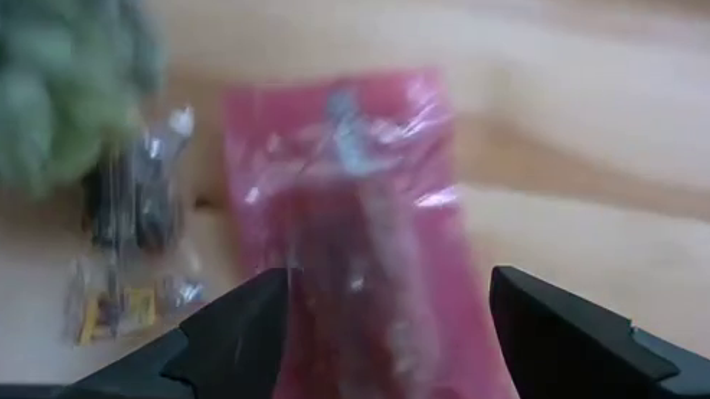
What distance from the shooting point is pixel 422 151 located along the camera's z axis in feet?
0.442

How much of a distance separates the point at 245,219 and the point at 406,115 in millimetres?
54

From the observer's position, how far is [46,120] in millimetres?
102

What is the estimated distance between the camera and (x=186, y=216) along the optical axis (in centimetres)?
12.4

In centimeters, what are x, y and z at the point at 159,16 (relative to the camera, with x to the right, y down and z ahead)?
(-5.6, -5.3, 13.4)

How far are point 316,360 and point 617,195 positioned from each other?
0.104 metres

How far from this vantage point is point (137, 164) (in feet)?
0.406

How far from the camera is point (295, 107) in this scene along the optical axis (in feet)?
0.430

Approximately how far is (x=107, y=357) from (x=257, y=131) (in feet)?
0.227

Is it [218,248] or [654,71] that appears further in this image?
[654,71]

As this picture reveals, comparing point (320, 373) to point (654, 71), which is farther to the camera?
point (654, 71)

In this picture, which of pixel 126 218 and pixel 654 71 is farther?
pixel 654 71

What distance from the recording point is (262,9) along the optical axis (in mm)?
140

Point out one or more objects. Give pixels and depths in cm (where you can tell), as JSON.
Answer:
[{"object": "flat pink packet", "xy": [353, 239], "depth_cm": 12.4}, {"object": "green plant", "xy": [12, 52]}]

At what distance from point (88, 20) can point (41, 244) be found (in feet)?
0.186

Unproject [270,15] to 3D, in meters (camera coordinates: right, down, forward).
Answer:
(-0.025, -0.055, 0.140)

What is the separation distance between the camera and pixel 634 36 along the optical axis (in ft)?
0.520

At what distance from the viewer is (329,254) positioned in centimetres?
12.3
